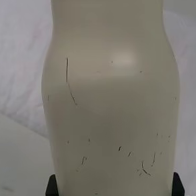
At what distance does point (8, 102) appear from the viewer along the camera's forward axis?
0.655 metres

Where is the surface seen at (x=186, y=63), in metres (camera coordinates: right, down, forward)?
(0.156, -0.062, 0.460)

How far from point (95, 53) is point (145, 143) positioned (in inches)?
1.88

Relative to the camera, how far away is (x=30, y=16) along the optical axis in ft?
1.919

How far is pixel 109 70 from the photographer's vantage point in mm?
106

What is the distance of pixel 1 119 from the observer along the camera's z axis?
56.2cm

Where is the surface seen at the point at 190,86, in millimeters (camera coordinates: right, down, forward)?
(166, -21, 464)

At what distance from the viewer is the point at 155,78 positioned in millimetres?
112

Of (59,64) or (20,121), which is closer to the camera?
(59,64)

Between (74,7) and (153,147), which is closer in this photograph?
(74,7)

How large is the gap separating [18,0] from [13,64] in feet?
0.480

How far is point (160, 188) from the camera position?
0.140 m

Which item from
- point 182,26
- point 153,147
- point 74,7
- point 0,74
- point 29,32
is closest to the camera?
point 74,7

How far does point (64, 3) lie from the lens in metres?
0.106

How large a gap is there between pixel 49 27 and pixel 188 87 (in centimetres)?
31.6

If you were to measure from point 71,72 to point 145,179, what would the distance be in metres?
0.066

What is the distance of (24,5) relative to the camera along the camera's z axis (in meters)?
0.587

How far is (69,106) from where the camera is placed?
116 mm

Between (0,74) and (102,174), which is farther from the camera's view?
(0,74)

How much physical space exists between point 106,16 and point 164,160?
0.258 ft

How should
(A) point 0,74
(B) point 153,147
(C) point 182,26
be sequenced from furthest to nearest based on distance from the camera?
(A) point 0,74 > (C) point 182,26 > (B) point 153,147

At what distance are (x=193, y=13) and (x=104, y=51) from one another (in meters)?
0.583

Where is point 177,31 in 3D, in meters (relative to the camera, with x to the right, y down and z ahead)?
(0.141, -0.117, 0.460)
